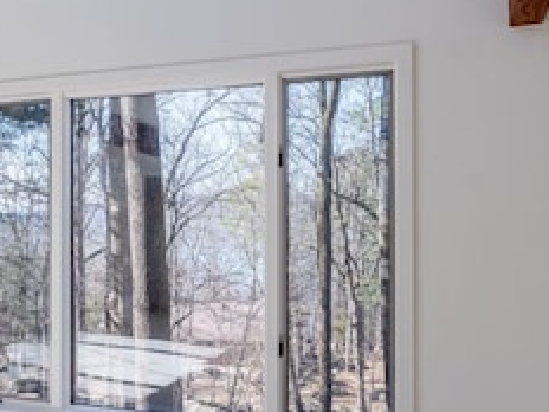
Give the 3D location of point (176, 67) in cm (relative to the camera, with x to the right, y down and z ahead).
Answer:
(-52, -71, 342)

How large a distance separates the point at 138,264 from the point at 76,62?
115 centimetres

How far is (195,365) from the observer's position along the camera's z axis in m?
3.52

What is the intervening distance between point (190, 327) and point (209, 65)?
53.8 inches

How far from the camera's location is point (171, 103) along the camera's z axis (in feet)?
11.6

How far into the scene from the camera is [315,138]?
333 centimetres

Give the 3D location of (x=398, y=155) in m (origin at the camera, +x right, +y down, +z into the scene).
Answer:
(0.54, -0.23, 3.13)

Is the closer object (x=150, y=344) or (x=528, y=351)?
(x=528, y=351)

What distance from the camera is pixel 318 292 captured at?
3.33 metres

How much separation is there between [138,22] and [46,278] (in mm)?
1538

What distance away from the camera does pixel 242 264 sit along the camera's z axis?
3424 millimetres

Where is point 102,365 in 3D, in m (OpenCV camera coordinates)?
(-0.98, 0.90, 3.66)

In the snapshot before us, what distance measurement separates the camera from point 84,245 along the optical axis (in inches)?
145

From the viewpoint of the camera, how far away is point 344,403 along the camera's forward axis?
10.8 ft

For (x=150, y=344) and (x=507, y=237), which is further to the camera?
(x=150, y=344)

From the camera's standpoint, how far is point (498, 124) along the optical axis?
303 centimetres

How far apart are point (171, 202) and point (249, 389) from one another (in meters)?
1.05

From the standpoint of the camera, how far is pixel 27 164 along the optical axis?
12.5 feet

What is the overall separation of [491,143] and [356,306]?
0.96 metres

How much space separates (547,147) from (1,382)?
3161 mm
